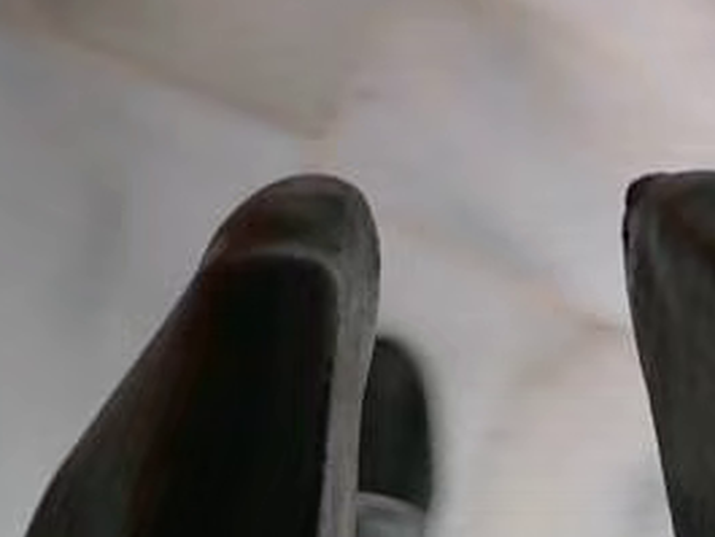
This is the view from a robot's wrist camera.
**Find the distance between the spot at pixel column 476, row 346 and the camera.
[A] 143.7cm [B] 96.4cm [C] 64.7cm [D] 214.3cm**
[C] 64.7cm

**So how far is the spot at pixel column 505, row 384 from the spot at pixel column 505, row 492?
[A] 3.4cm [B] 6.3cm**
[B] 6.3cm

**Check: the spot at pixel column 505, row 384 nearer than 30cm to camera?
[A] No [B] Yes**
[A] No

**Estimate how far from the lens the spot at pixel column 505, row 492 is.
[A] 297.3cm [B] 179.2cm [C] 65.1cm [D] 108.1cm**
[C] 65.1cm

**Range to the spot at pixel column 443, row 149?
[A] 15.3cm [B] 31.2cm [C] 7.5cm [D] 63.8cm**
[D] 63.8cm

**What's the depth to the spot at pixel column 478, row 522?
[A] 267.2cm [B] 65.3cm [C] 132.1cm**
[B] 65.3cm

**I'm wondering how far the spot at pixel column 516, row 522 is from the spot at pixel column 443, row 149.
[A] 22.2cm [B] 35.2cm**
[A] 22.2cm

